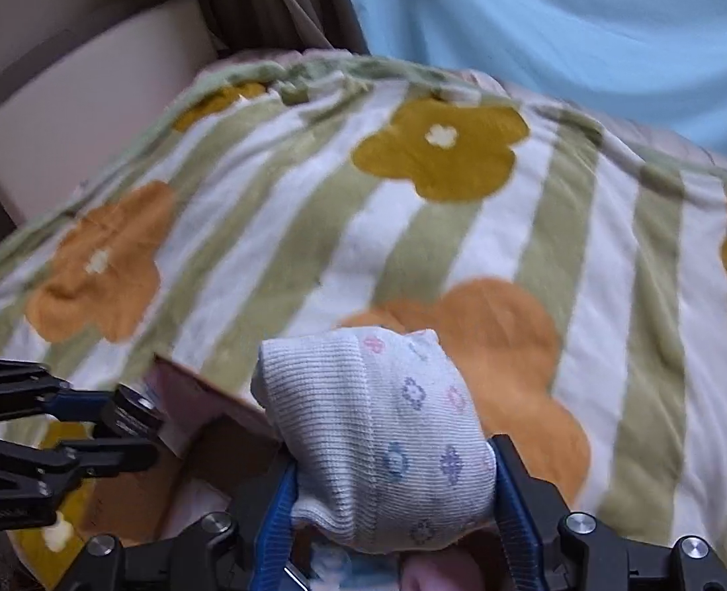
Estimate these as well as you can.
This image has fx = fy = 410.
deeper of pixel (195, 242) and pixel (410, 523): Pixel (195, 242).
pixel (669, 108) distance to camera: 62.6cm.
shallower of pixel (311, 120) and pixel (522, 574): Pixel (522, 574).
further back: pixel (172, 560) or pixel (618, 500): Pixel (618, 500).
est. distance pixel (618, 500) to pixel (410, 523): 26.8cm.
